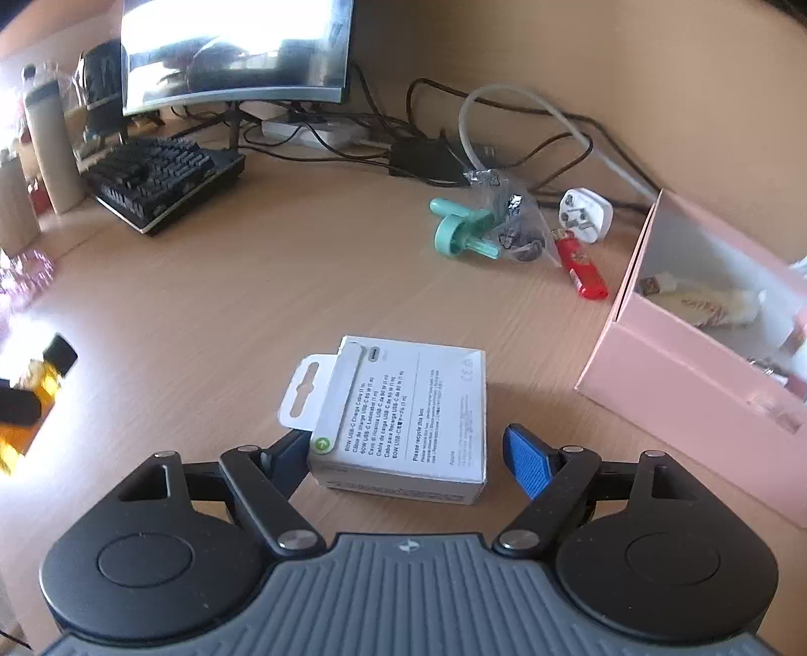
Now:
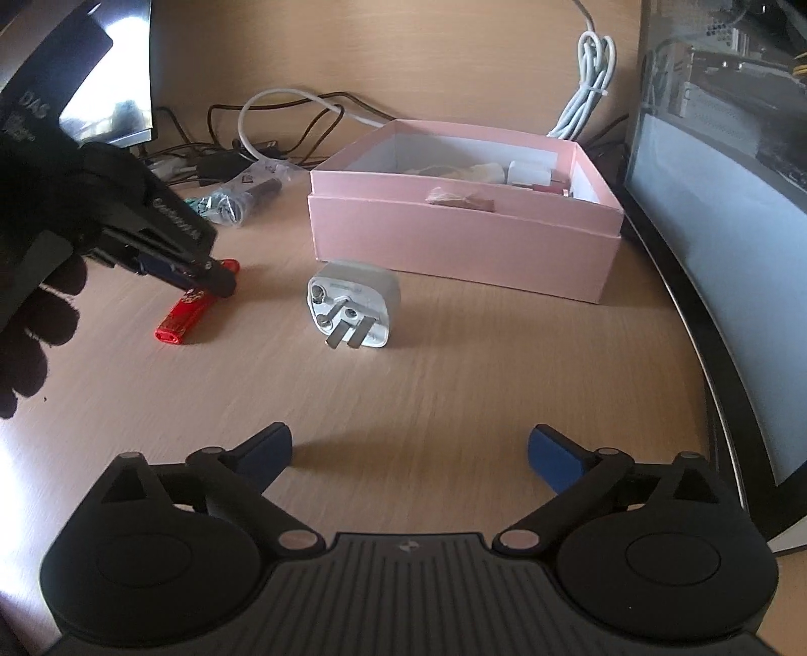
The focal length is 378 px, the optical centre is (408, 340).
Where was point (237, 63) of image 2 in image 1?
[461, 38]
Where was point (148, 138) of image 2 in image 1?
[335, 98]
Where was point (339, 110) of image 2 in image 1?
[587, 143]
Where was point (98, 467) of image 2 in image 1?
hidden
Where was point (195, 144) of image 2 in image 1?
[386, 117]
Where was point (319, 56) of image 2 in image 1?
[572, 66]
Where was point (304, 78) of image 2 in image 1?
[547, 85]
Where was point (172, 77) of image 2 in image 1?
[370, 30]
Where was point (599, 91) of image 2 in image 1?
out of view
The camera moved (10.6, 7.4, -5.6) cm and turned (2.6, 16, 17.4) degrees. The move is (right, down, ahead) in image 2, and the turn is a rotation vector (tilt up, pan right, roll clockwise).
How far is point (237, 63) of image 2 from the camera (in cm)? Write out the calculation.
Same point in image 1: (461, 38)
Lens distortion: too large to triangulate
Depth by eye ≈ 38.0 cm
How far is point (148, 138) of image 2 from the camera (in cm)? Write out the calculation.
Same point in image 1: (335, 98)
Lens distortion: too large to triangulate
Depth by eye ≈ 32.3 cm
